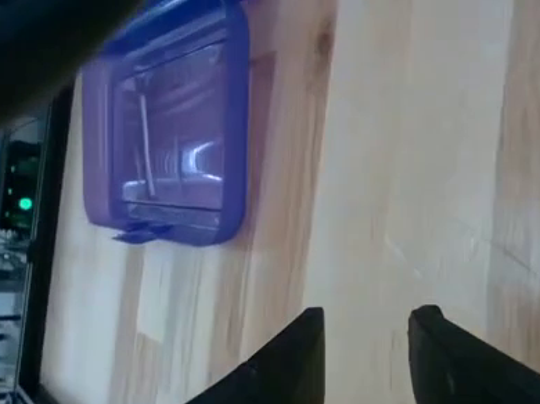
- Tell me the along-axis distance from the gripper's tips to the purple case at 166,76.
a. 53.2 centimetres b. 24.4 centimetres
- b
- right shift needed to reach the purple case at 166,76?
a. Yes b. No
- b
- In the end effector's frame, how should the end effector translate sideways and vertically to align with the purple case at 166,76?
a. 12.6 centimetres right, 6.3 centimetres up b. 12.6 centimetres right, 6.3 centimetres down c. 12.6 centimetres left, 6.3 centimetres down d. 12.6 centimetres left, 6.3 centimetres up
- d
